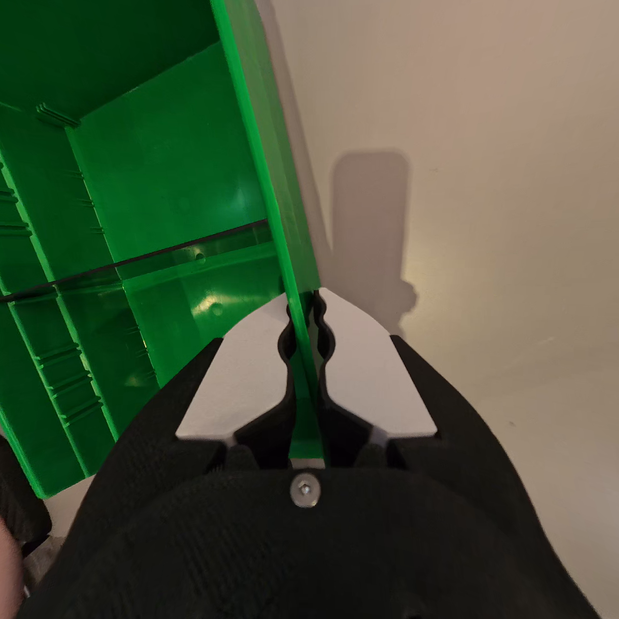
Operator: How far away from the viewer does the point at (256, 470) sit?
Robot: I'd estimate 0.056m.
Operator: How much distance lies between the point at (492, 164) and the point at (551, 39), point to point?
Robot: Looks like 0.060m.
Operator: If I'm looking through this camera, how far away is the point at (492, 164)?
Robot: The point at (492, 164) sits about 0.153m away.
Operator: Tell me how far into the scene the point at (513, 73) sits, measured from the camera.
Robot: Close to 0.141m.
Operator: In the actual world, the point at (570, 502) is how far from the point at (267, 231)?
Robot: Around 0.292m.
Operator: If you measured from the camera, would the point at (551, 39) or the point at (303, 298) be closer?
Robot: The point at (303, 298) is closest.
